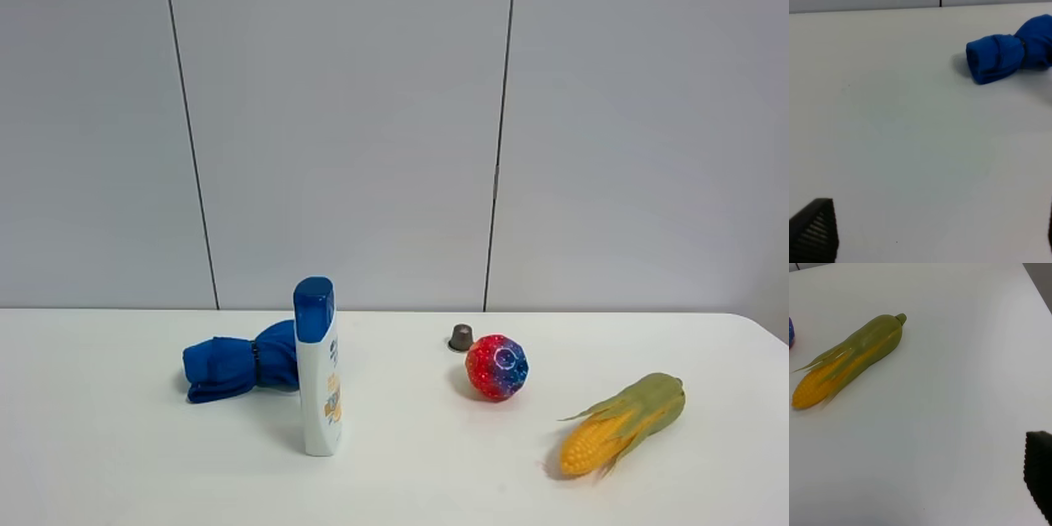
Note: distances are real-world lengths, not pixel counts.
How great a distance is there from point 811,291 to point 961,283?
25.9 cm

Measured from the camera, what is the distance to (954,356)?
0.452m

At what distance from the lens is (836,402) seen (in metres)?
0.417

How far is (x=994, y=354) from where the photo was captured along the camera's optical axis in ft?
1.472

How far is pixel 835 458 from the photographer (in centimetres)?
36.9

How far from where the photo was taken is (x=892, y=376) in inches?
17.25

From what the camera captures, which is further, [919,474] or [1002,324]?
[1002,324]

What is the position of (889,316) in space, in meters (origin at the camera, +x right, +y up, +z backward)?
(-0.043, 0.107, -0.454)

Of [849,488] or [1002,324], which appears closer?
[849,488]

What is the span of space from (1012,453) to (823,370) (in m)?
0.243

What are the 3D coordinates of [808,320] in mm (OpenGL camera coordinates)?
(-178, 117, -522)

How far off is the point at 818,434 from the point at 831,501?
86 millimetres

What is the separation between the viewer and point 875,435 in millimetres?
384

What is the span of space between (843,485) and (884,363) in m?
0.177

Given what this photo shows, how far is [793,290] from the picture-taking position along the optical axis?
583 millimetres

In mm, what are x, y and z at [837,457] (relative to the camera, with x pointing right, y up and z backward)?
(-94, -71, -370)

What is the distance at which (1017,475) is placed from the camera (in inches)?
13.41

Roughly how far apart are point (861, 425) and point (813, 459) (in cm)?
6.6

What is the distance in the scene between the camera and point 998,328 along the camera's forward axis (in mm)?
479

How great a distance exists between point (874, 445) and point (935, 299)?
10.76 inches
